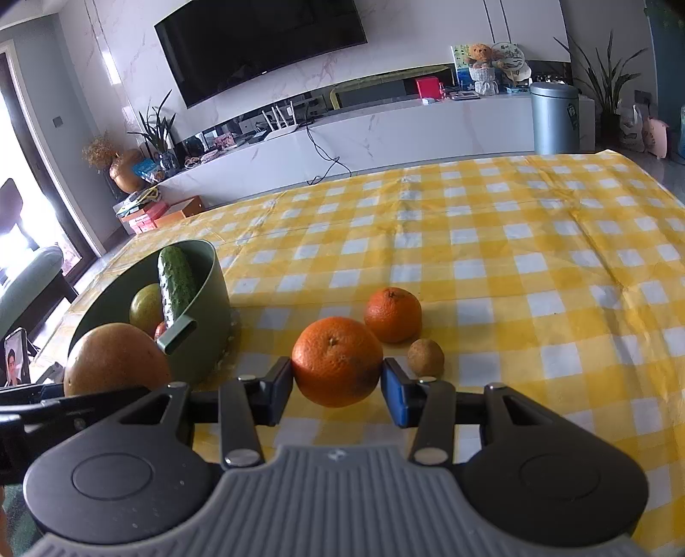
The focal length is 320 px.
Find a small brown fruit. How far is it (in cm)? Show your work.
Position in the image: (425, 357)
Edges: (405, 359), (445, 359)
Size in pixels = 445 - 405 = 40 px
Real size ≈ 2.7 cm
Depth = focal length · real size / size in pixels = 320 · 2.7 / 40 = 21.6 cm
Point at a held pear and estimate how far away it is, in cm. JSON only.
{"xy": [115, 360], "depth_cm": 11.1}
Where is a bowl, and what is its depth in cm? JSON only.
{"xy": [205, 300], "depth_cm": 24.1}
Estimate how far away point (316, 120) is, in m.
1.65
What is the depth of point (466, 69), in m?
1.35
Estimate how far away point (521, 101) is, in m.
1.22
